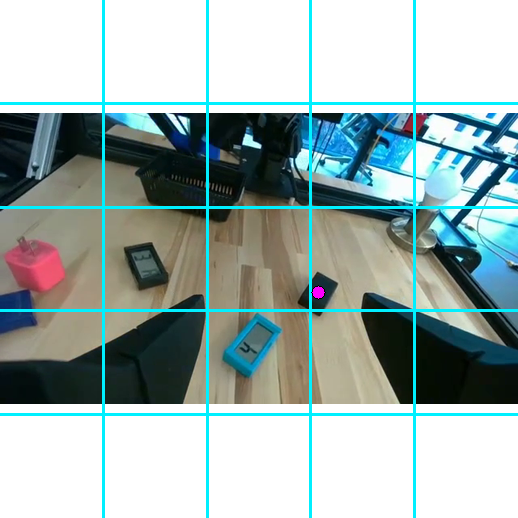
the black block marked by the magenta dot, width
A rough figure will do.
approximately 34 mm

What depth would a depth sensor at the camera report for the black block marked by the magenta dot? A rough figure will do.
approximately 352 mm

